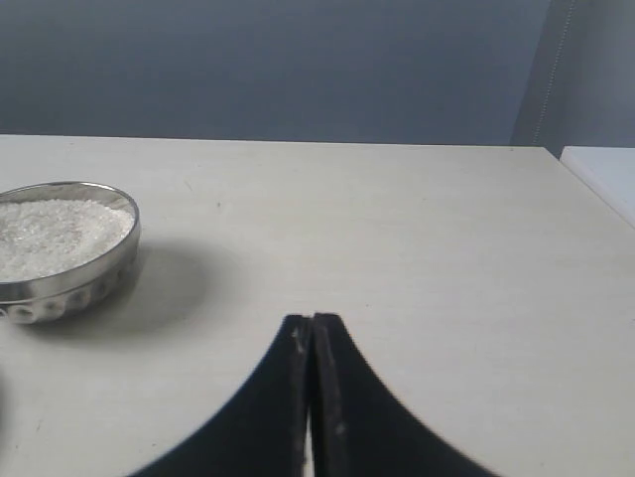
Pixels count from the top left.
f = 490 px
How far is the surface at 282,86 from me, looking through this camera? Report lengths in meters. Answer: 0.894 meters
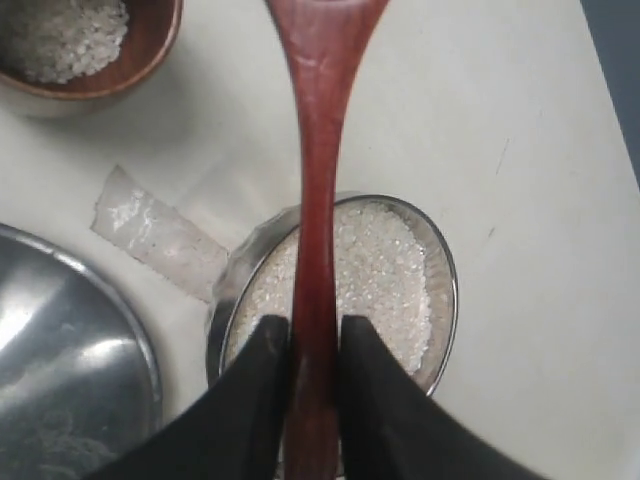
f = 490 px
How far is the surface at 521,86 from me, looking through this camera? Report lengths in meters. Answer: 0.367 meters
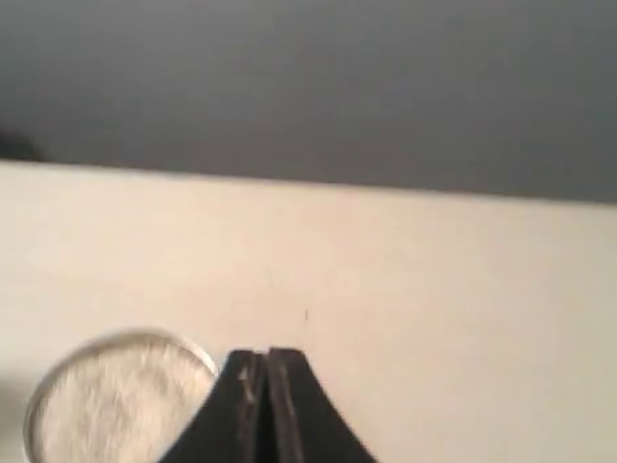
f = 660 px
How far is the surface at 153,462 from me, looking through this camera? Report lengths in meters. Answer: 0.433 meters
